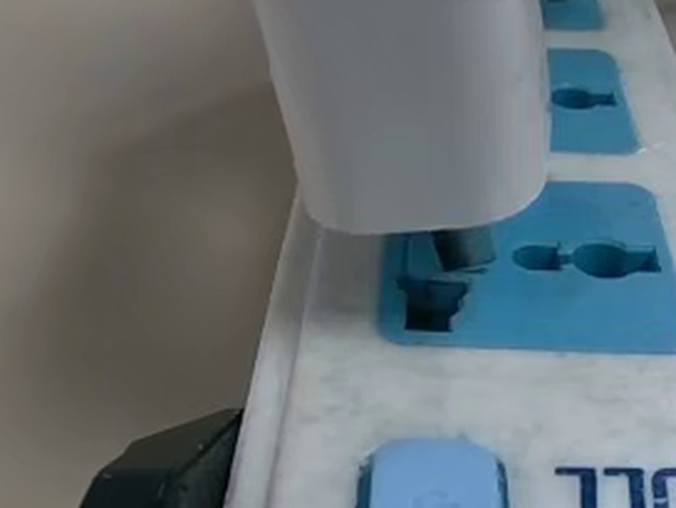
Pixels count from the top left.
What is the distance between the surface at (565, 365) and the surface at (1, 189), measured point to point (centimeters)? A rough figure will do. about 12cm
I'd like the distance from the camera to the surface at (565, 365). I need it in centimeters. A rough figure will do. about 9cm
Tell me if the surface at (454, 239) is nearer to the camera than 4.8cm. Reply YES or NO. NO
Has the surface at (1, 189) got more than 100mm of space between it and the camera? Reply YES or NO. YES
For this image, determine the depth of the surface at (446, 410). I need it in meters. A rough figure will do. about 0.09m
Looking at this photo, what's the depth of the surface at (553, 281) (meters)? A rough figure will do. about 0.10m
